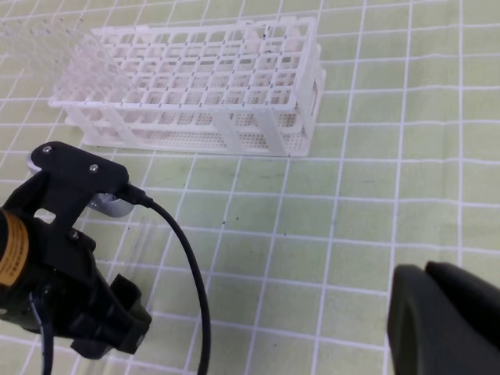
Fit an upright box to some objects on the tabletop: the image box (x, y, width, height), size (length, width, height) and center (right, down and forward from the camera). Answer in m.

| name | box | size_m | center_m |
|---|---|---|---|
| white plastic test tube rack | [50, 17, 275, 139] | [0.240, 0.107, 0.068] | [-0.055, -0.094, 0.467] |

